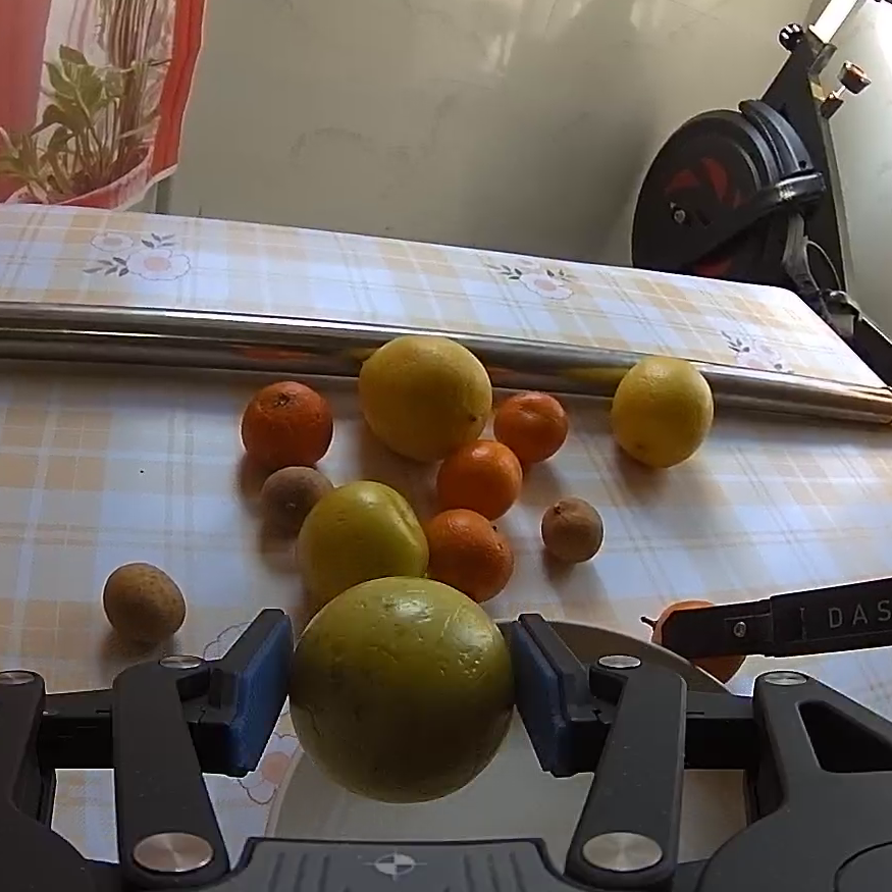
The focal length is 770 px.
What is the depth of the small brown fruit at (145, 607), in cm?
26.0
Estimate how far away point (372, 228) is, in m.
1.548
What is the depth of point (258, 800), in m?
0.216
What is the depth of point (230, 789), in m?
0.218
